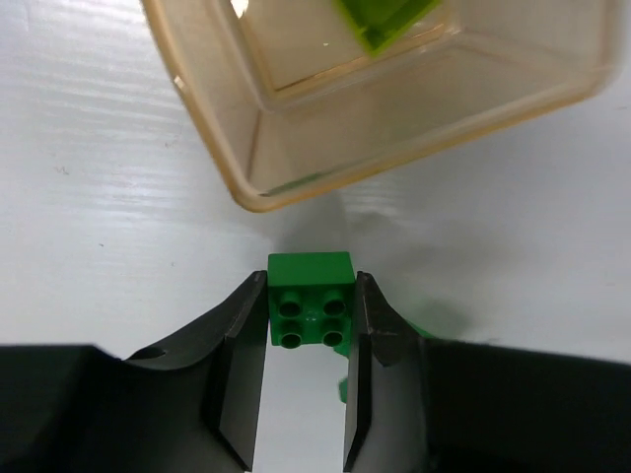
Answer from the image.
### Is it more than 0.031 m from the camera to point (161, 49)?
yes

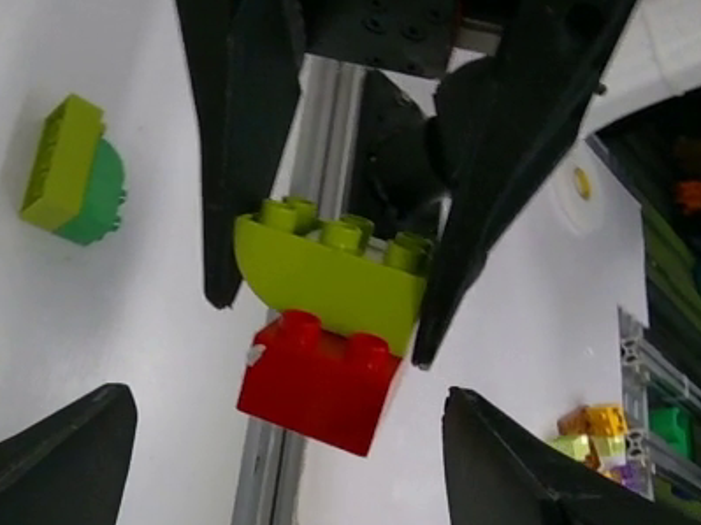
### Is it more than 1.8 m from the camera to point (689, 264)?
yes

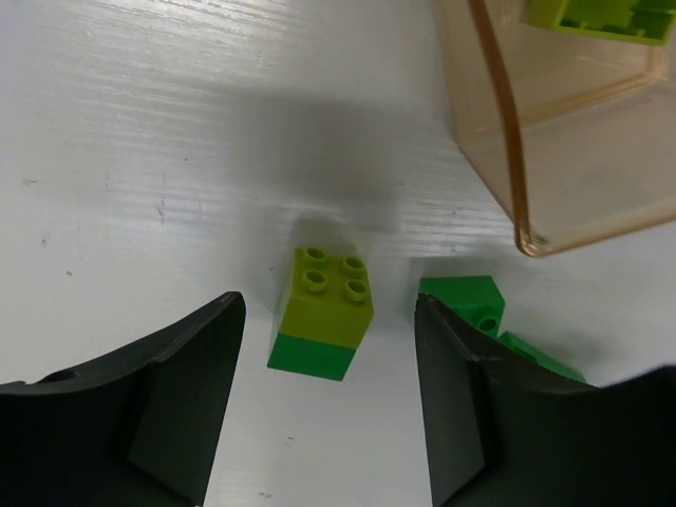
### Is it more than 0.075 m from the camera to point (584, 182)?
yes

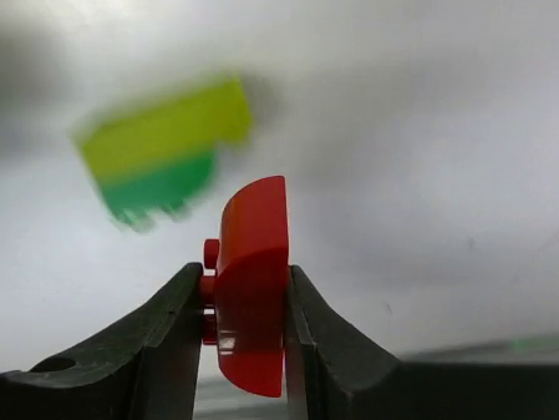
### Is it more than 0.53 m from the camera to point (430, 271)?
no

